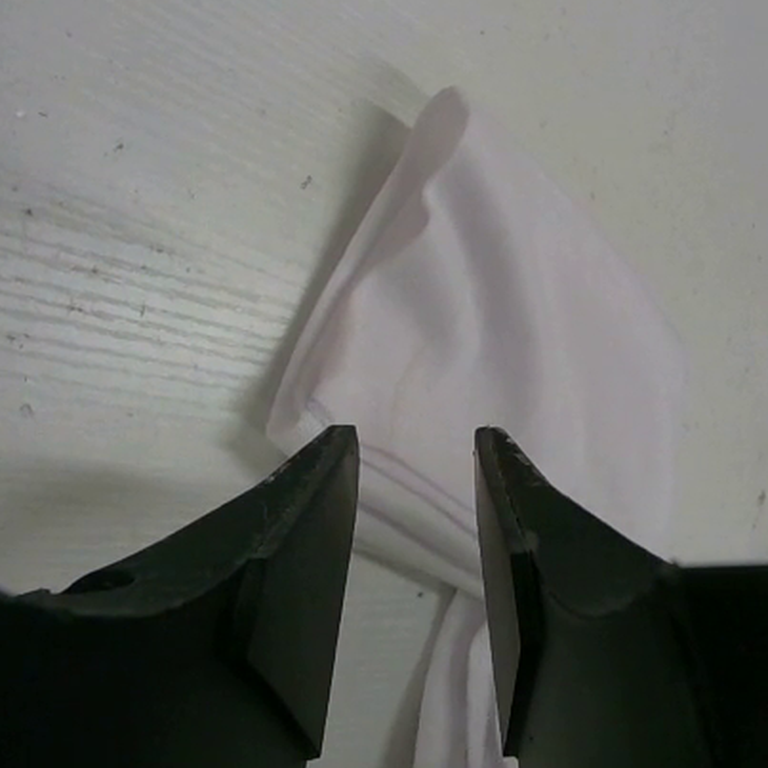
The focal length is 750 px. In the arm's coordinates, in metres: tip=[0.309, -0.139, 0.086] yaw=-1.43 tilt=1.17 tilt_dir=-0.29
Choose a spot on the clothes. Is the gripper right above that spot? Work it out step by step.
Clothes: at (507, 315)
Where the gripper would land: (228, 445)
Gap right in the image ≈ 0.084 m
Gap up in the image ≈ 0.042 m
Image right, in the arm's axes = (cos(yaw), sin(yaw)) = (cos(-1.43), sin(-1.43)) = (0.140, -0.990)
Image up, in the arm's axes = (-sin(yaw), cos(yaw)) = (0.990, 0.140)
Move = gap right * image right + gap up * image up = 0.084 * (0.140, -0.990) + 0.042 * (0.990, 0.140) = (0.053, -0.077) m
Target = tip + move = (0.309, -0.139) + (0.053, -0.077) = (0.362, -0.216) m
Distance to move = sqrt(0.053^2 + (-0.077)^2) = 0.093 m
Lined up (within 0.02 m)? 0.093 >= 0.02, so no
